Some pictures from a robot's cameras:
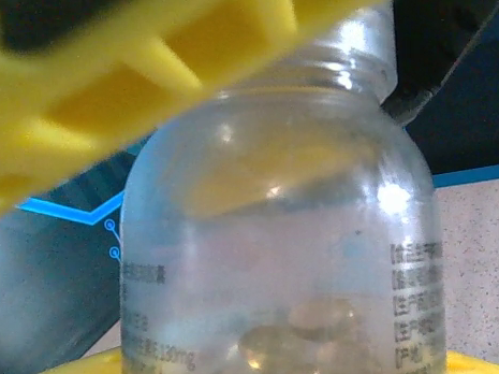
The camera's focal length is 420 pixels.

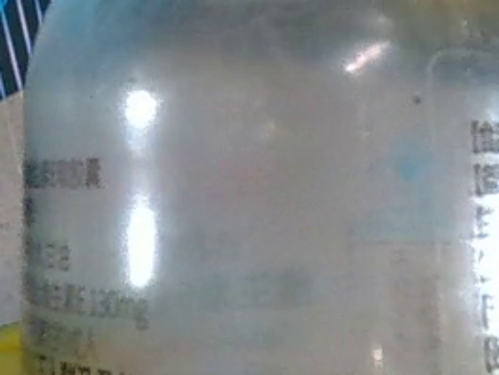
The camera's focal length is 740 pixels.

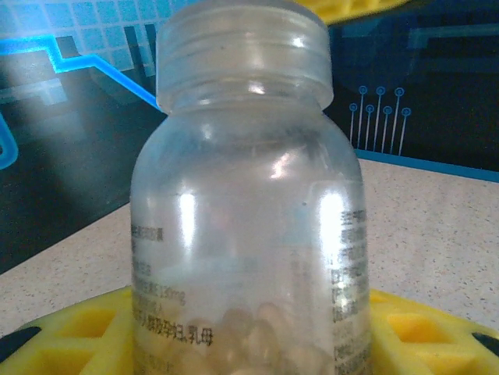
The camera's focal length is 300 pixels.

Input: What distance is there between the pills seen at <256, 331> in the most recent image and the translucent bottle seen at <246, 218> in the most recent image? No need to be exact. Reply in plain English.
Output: The distance from the pills seen at <256, 331> in the most recent image to the translucent bottle seen at <246, 218> in the most recent image is 18mm.
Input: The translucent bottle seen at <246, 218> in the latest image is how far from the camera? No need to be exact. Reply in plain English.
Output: The translucent bottle seen at <246, 218> in the latest image appears at a camera distance of 51mm.
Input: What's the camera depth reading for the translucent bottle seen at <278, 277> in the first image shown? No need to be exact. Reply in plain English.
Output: The distance from the camera to the translucent bottle seen at <278, 277> in the first image shown is 51mm.
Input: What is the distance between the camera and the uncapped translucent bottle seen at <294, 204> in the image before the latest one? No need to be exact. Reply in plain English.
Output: The range from the camera to the uncapped translucent bottle seen at <294, 204> in the image before the latest one is 52mm.
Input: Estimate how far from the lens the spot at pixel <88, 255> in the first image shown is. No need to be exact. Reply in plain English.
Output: The distance between the lens and the spot at pixel <88, 255> in the first image shown is 617mm.
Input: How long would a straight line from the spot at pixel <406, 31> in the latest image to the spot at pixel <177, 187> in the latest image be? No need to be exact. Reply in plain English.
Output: Between the spot at pixel <406, 31> in the latest image and the spot at pixel <177, 187> in the latest image, the distance is 648mm.
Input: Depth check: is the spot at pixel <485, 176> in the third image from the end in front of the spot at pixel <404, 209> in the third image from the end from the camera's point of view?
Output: No.
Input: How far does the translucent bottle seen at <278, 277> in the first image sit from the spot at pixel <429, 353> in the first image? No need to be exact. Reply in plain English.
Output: The distance from the spot at pixel <429, 353> in the first image to the translucent bottle seen at <278, 277> in the first image is 25mm.
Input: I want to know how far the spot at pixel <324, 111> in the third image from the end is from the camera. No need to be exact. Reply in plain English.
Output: The distance between the lens and the spot at pixel <324, 111> in the third image from the end is 60mm.
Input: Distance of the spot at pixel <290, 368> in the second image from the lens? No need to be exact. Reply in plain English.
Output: The spot at pixel <290, 368> in the second image appears at a camera distance of 53mm.
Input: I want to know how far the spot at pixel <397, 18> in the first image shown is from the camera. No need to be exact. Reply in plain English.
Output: Looking through the camera, the spot at pixel <397, 18> in the first image shown is about 103mm away.
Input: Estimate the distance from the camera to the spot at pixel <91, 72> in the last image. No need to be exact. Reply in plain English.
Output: Measured from the camera, the spot at pixel <91, 72> in the last image is 480mm away.
